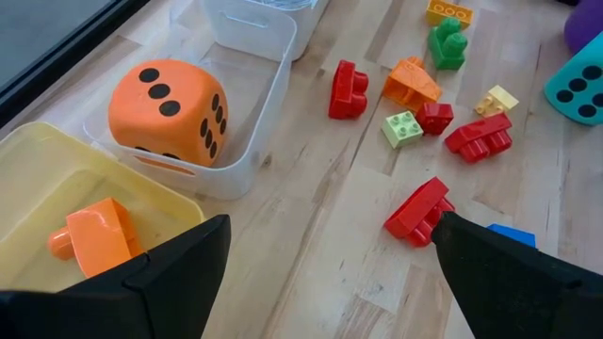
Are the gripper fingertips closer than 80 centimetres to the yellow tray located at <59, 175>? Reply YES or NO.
YES
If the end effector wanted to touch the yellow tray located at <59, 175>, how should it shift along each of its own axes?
left: 25.7 centimetres / down: 5.1 centimetres / forward: 18.7 centimetres
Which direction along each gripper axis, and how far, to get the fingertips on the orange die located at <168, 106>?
left: 12.3 centimetres / up: 2.1 centimetres / forward: 15.7 centimetres
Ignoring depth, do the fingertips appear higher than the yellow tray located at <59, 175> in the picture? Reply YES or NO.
NO
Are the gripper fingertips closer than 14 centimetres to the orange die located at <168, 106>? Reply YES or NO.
NO
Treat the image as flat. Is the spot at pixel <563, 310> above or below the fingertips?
below
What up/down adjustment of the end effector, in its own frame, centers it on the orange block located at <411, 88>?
up: 2.6 centimetres
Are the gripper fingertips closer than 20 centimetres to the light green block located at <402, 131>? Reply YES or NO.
NO
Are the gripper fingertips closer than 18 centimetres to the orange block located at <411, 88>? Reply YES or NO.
NO
